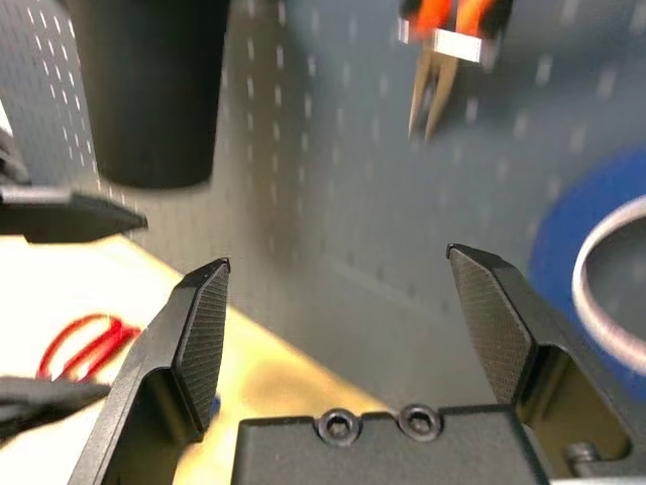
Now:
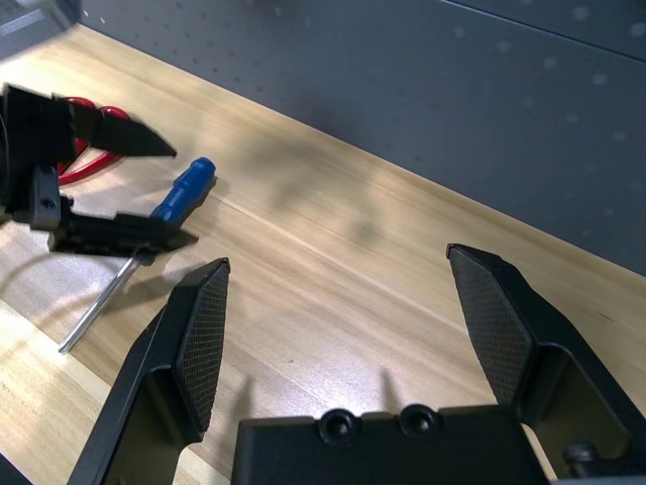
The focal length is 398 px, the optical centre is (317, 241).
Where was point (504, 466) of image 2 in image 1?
on the gripper
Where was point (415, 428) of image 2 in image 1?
on the gripper
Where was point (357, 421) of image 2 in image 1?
on the gripper
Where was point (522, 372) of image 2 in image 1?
on the gripper
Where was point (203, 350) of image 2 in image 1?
on the gripper
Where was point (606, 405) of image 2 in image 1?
on the gripper
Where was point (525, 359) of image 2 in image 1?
on the gripper
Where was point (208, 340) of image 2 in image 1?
on the gripper
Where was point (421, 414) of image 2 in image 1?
on the gripper
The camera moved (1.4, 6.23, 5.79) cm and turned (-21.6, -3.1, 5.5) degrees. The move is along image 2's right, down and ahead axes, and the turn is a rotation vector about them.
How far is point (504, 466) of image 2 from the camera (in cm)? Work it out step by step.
Match in image 1: it moves with the camera, so can't triangulate
Estimated depth ≈ 5.7 cm
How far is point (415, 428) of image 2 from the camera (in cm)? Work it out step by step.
Match in image 1: it moves with the camera, so can't triangulate
Estimated depth ≈ 6.2 cm
